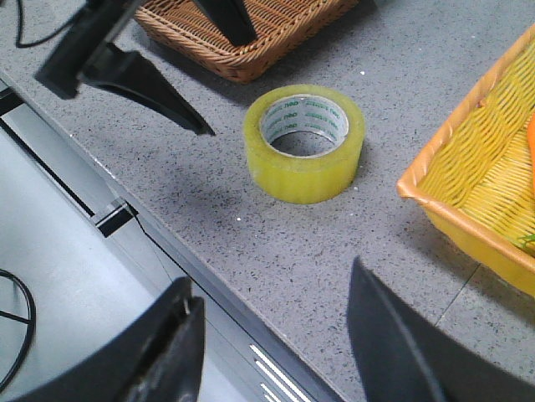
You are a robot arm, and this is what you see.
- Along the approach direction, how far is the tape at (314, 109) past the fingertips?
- 0.311 meters
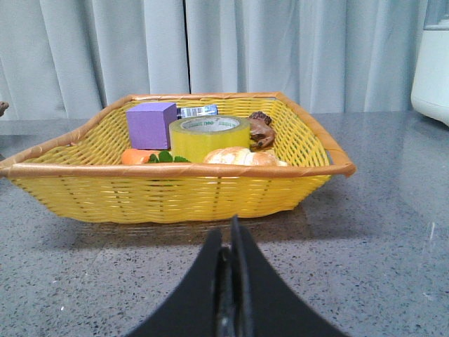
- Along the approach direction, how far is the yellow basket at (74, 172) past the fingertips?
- 0.145 meters
